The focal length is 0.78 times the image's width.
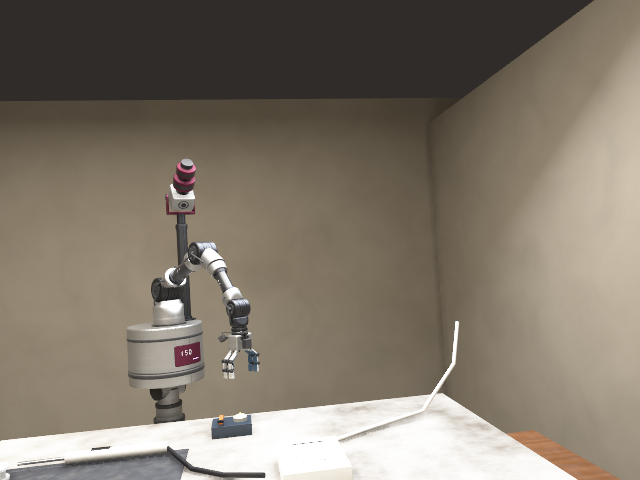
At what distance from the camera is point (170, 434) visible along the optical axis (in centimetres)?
195.3

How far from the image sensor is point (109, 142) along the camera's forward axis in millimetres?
3539

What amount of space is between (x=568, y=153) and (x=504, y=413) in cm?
159.9

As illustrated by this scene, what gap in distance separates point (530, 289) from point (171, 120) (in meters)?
2.642

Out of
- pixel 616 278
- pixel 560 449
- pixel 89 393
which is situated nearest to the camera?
pixel 560 449

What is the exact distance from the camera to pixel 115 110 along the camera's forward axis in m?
3.555

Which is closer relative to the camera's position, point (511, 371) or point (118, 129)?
point (511, 371)

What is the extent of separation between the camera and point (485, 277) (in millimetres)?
3145

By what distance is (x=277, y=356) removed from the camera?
3.655 meters

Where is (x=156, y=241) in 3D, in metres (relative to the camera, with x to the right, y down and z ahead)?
(-1.162, 0.011, 3.558)

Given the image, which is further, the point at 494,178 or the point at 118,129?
the point at 118,129

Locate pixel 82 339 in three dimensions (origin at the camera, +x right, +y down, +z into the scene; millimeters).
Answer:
(-1637, 686, 3450)

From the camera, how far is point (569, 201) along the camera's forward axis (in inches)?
91.10

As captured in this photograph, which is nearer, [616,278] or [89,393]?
[616,278]

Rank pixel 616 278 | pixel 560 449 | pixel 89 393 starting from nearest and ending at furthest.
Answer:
pixel 560 449, pixel 616 278, pixel 89 393

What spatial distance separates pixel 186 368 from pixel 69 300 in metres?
1.663

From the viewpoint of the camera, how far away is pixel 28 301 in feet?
11.178

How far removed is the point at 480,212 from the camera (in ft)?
10.384

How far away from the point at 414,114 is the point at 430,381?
81.40 inches

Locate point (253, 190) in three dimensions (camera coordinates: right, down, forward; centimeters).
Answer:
(-48.9, -36.4, 368.4)

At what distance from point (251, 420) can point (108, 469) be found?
596 millimetres

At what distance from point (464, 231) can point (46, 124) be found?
297.9 centimetres

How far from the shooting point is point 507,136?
2.807m
